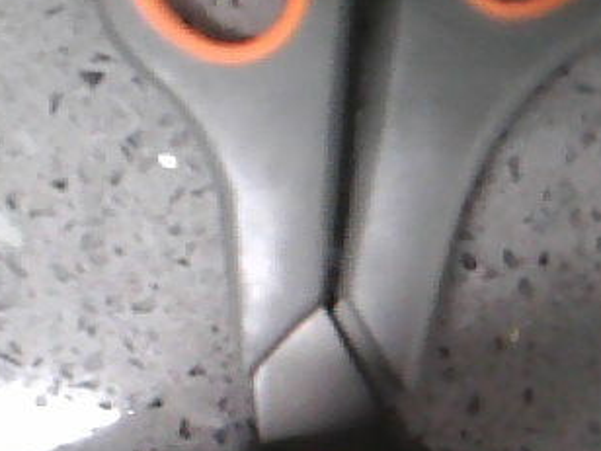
Give me the range from the camera to the spot at column 352, row 129. Use centimeters.
=> Approx. 11.3 centimetres
How far away from the viewer does the spot at column 207, row 254 sit? Use centimeters.
=> Approx. 12.3 centimetres
What's the depth of the spot at column 272, row 280 in this frame? Use centimeters.
=> Approx. 11.0 centimetres
Now find how far the spot at column 354, row 133 is from the spot at column 207, row 254. Use centimeters.
=> Approx. 2.5 centimetres
